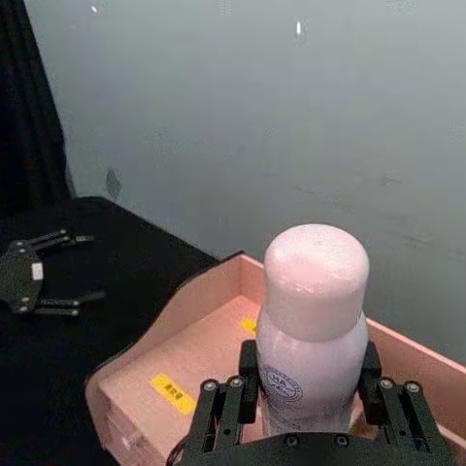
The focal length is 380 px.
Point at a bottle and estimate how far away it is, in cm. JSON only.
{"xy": [311, 332], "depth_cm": 11.8}
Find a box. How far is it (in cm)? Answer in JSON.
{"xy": [141, 413], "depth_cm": 30.3}
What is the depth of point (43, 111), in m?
0.855
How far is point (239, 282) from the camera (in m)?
0.433
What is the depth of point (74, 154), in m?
0.894
